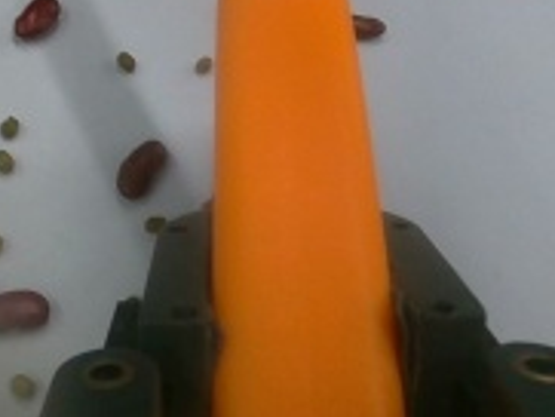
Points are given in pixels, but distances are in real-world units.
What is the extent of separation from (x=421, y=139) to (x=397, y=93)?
1.7cm

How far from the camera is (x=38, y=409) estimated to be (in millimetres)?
129

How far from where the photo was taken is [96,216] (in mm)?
156

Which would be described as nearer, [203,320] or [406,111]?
[203,320]

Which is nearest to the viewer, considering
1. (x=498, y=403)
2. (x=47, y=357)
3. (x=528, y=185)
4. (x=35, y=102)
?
(x=498, y=403)

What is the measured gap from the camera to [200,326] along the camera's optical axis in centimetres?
7.6

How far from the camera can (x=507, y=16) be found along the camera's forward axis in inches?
9.33

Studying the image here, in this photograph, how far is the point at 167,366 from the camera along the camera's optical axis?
76 millimetres

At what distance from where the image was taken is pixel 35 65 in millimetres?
176

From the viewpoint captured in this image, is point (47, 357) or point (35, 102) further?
point (35, 102)

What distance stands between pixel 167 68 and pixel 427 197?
0.08m

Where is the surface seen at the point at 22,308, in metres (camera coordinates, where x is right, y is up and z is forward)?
(-0.054, -0.021, 0.137)

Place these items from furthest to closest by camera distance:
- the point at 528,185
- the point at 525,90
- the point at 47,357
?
1. the point at 525,90
2. the point at 528,185
3. the point at 47,357

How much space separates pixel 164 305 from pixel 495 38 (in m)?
0.18

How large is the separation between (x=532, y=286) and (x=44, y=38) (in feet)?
0.48

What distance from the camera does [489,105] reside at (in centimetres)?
21.1

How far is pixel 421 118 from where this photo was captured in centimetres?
20.1

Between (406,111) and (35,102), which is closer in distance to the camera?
(35,102)

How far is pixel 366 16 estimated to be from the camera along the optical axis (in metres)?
0.21

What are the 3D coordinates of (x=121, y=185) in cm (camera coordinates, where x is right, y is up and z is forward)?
(-3.8, 0.6, 16.0)

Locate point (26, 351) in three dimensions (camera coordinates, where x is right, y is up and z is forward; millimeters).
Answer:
(-53, -30, 135)

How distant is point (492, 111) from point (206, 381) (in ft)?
0.52

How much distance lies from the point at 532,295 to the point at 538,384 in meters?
0.11
